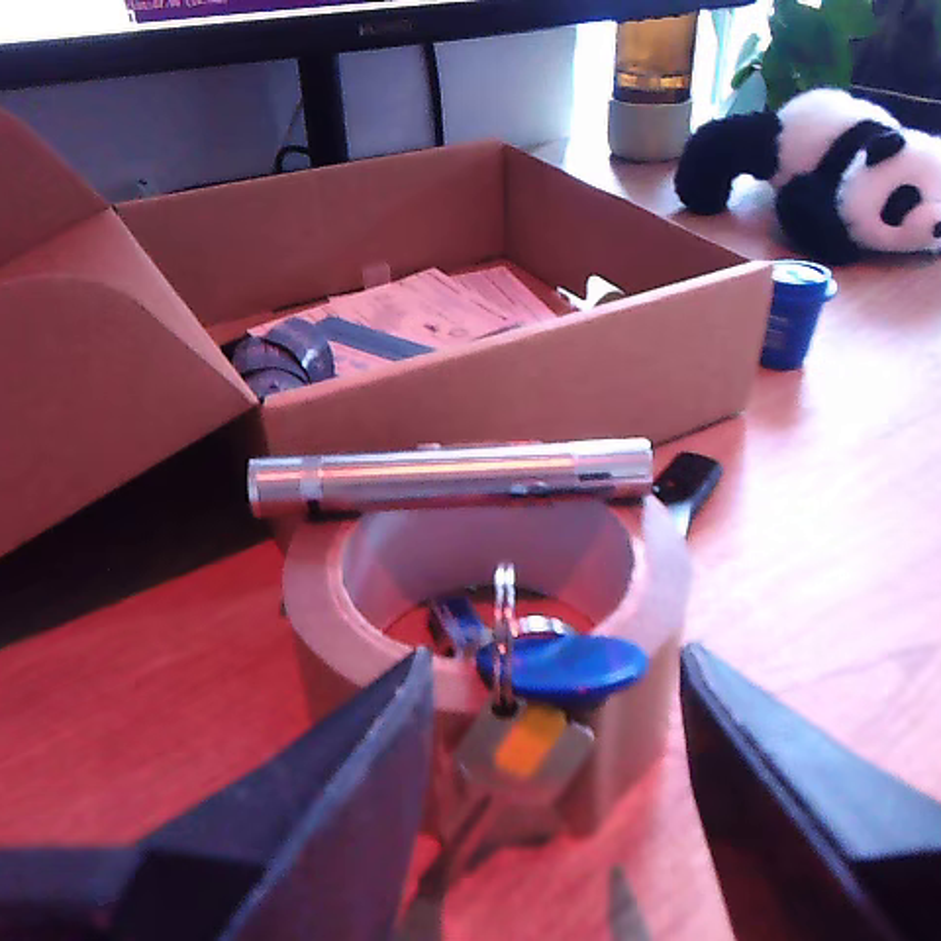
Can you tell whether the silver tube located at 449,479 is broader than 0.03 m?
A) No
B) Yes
A

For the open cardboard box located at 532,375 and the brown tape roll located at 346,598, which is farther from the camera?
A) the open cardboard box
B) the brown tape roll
A

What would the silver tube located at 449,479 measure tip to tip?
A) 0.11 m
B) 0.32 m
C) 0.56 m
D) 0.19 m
A

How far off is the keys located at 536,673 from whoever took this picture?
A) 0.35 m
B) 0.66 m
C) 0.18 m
C

